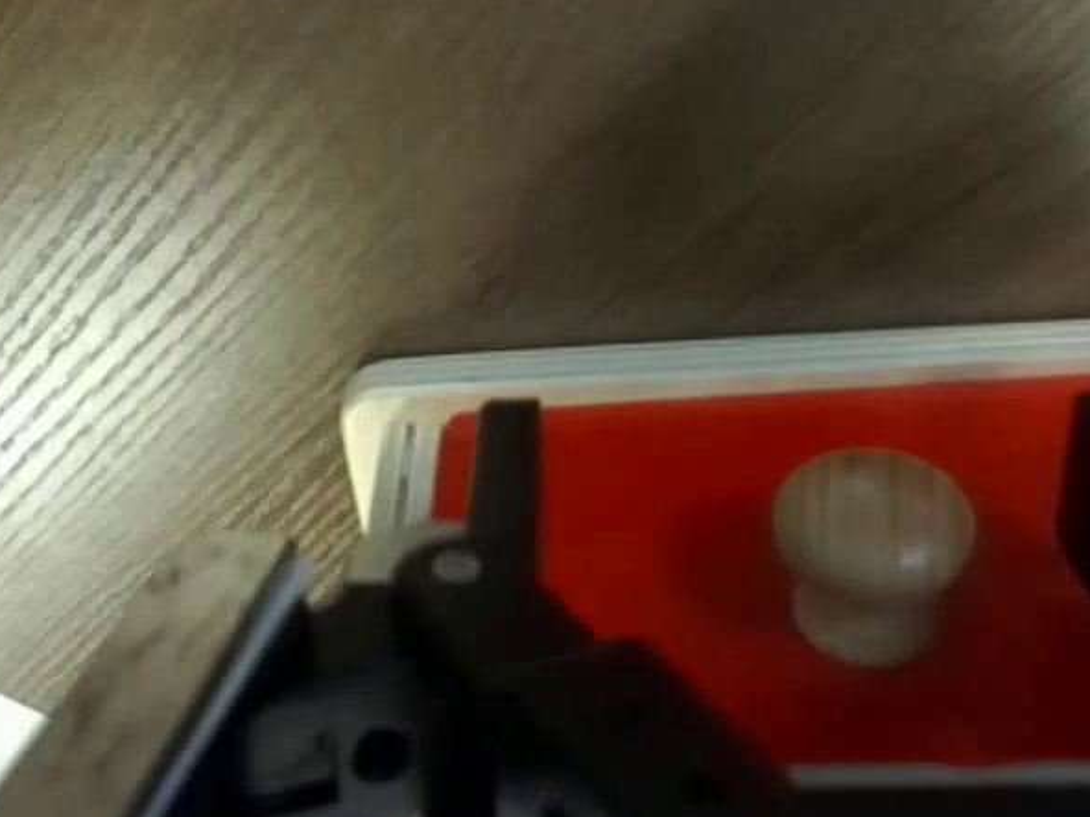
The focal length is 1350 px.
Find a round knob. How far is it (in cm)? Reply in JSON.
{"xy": [876, 522], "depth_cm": 17.4}
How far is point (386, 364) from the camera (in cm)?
22.4
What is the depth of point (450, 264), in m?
0.213
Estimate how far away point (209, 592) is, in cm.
11.4
